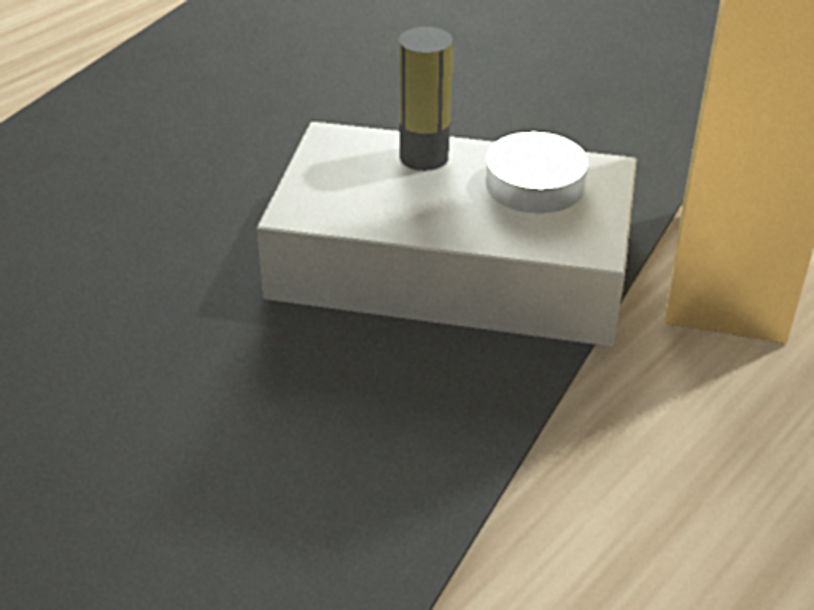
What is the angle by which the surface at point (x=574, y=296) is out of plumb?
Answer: 0 deg
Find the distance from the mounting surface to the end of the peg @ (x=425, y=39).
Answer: 36 mm
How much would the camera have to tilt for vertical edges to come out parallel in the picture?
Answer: 40 deg
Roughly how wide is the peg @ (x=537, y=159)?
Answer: 27 mm
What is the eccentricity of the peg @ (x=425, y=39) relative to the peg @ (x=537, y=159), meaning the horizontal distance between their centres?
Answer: 33 mm
